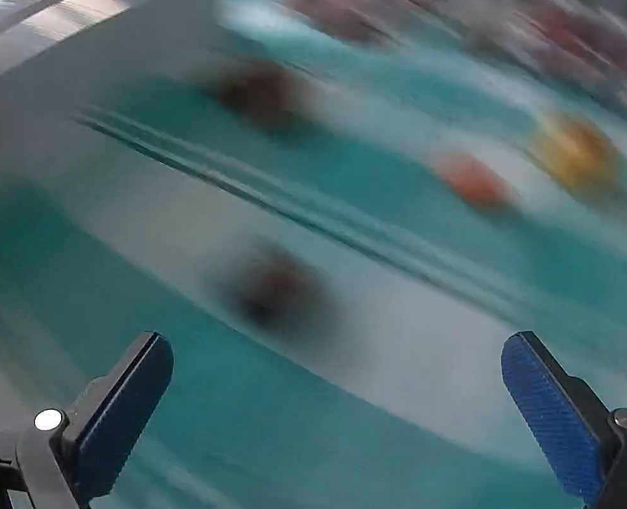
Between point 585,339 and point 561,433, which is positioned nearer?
point 561,433

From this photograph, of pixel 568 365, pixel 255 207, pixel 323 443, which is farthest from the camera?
pixel 255 207

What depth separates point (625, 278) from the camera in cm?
20.9

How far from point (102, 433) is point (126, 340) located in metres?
0.115

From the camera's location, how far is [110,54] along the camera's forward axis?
295 mm

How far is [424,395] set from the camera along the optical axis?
165 millimetres

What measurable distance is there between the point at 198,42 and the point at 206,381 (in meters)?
0.389

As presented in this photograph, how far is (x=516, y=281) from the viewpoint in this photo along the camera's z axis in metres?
0.207

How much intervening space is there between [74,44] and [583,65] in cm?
58.9

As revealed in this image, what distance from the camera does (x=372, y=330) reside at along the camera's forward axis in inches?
7.31

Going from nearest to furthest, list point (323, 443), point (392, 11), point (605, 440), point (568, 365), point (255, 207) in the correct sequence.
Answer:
point (605, 440)
point (323, 443)
point (568, 365)
point (255, 207)
point (392, 11)

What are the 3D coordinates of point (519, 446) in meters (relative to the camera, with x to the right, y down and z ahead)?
(0.092, 0.091, 0.147)

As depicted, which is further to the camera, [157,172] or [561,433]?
[157,172]

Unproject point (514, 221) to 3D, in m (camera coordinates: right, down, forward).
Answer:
(0.134, -0.020, 0.238)

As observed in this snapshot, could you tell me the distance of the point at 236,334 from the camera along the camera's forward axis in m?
0.181

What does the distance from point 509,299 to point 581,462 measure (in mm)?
152

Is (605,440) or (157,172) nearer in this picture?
(605,440)

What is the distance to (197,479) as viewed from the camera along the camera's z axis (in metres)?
0.136

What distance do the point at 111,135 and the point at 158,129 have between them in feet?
0.139

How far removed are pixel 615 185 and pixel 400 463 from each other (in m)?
0.307

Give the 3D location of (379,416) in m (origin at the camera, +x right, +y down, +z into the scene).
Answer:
(0.028, 0.071, 0.159)

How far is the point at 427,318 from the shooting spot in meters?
0.191

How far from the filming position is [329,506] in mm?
133
